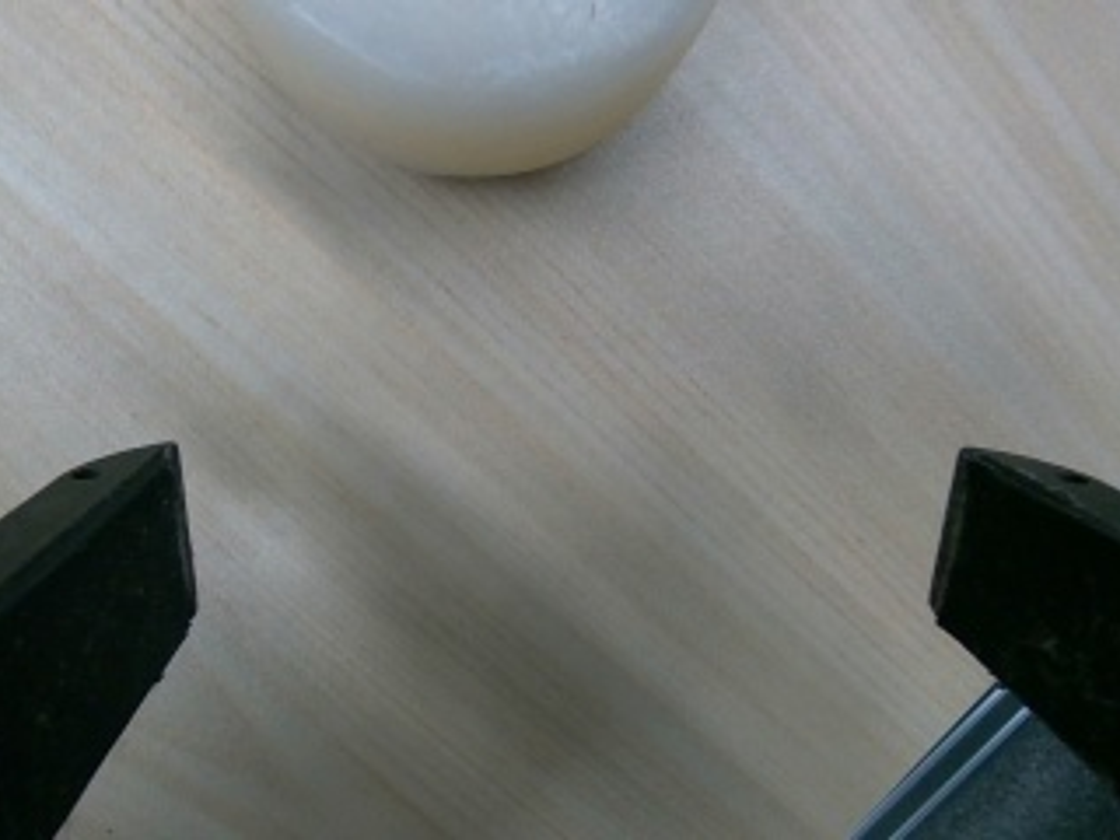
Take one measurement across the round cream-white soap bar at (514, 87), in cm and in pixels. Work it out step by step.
Actual size ≈ 4.6 cm
Opposite edges: (278, 87), (659, 87)
Apparent size = 659 - 278 = 381 px
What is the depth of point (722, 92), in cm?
12.1
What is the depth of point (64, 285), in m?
0.12
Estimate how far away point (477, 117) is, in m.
0.09
